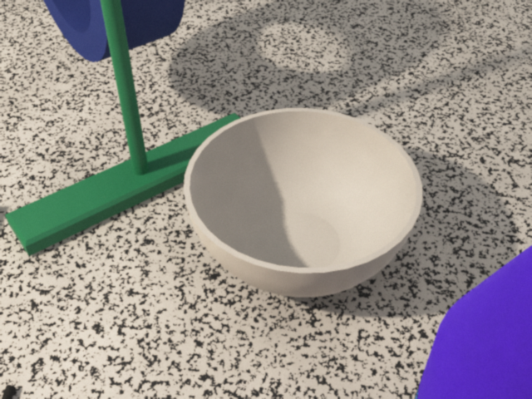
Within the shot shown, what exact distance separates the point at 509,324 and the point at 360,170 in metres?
0.24

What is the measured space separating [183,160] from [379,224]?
0.13 meters

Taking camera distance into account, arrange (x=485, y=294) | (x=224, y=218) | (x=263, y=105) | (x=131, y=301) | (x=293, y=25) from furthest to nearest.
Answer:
(x=293, y=25) > (x=263, y=105) > (x=224, y=218) > (x=131, y=301) > (x=485, y=294)

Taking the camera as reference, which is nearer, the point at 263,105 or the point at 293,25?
the point at 263,105

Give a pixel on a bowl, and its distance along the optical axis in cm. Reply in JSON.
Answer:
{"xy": [302, 199], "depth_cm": 38.6}

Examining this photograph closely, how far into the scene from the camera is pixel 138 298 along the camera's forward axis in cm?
34.1

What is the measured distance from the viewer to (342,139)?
0.37 meters

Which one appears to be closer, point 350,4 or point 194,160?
point 194,160

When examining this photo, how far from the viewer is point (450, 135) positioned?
1.435ft

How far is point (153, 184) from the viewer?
0.39 m

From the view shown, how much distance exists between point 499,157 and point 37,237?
289mm

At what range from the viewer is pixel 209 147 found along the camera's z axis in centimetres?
35.3

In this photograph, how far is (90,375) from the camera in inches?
12.19

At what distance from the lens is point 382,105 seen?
461mm

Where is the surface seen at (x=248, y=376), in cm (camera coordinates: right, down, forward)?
(-0.8, 8.4, 31.0)

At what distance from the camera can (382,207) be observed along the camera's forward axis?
0.36m

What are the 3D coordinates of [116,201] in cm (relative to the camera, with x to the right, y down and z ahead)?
(-8.7, 0.1, 37.7)

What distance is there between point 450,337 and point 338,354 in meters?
0.17
